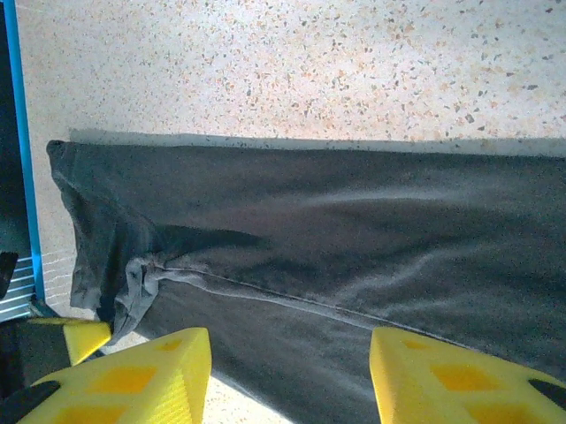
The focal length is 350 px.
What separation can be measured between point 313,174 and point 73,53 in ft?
1.193

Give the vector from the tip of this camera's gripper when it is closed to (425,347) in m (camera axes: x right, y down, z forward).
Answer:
(0.030, -0.005, -0.017)

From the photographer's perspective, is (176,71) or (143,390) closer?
(143,390)

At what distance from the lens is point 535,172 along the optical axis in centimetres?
16.2

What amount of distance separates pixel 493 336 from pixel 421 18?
17.4 centimetres

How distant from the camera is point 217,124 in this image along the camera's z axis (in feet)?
0.936

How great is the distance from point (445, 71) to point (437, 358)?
0.526 feet

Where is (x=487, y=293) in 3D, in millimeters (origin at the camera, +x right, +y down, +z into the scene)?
(108, 42, 183)

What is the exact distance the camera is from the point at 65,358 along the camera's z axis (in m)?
0.275

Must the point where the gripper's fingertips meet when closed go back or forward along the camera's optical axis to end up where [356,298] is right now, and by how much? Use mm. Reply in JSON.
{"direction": "forward", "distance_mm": 124}

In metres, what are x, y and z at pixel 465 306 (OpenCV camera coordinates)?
(0.100, 0.050, 0.190)

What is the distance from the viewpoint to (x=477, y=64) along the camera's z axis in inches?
6.72

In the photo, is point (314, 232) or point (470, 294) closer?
point (470, 294)

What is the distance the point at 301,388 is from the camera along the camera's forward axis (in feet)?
0.894

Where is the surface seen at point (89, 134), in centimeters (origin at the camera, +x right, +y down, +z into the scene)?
(-23.7, -9.8, 41.7)

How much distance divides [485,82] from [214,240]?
0.218m

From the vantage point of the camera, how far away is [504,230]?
174 mm

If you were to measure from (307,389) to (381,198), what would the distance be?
0.534 ft

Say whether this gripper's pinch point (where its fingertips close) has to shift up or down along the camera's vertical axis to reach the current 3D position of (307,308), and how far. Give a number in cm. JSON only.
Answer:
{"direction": "down", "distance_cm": 3.0}

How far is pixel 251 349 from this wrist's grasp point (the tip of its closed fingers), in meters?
0.224

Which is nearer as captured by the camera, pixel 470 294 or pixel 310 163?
pixel 470 294

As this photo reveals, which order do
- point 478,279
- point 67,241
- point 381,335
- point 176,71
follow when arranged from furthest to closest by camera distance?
point 67,241
point 176,71
point 478,279
point 381,335

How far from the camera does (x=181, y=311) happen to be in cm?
34.9

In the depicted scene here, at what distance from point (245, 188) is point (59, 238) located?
40.8cm

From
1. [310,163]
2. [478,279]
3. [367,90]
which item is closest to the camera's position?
[478,279]

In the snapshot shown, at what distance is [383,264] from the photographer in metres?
0.209

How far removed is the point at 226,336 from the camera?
316mm
